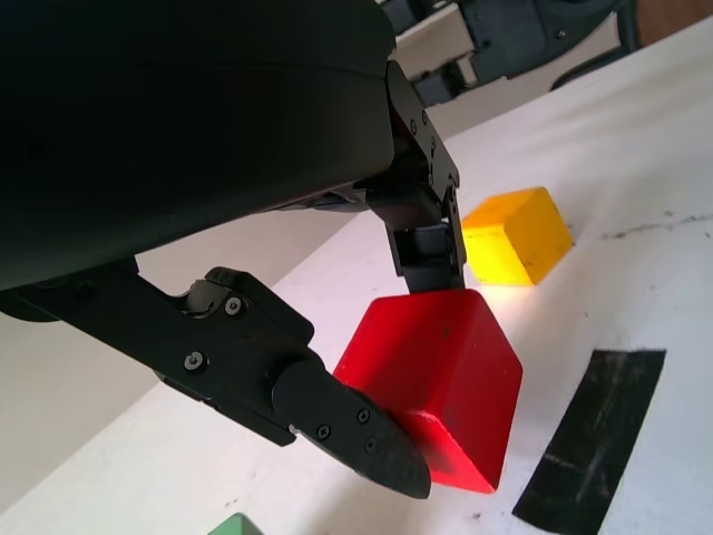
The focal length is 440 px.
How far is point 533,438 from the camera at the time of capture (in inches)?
7.23

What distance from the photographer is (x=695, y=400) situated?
0.516 ft

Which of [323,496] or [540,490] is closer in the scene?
[540,490]

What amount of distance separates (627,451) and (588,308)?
0.310 feet

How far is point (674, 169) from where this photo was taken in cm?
30.3

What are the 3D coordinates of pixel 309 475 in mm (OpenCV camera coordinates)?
(-27, 122, 252)

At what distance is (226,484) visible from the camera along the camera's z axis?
297 millimetres

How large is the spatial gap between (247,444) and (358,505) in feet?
0.482

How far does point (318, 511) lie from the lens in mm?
222

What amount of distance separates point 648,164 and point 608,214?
0.222 feet

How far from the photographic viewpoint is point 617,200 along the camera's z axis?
314 mm

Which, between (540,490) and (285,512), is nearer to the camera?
(540,490)

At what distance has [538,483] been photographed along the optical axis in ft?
0.541

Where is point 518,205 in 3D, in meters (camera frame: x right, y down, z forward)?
(0.103, -0.037, 0.276)

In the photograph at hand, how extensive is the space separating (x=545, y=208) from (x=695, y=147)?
0.135m

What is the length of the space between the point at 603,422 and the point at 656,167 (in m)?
0.237

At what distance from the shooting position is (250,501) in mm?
263

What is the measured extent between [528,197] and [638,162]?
0.138m

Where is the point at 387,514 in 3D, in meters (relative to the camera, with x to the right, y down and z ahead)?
(0.014, 0.112, 0.194)

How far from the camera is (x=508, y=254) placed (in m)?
0.275

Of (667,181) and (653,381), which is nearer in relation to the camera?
(653,381)
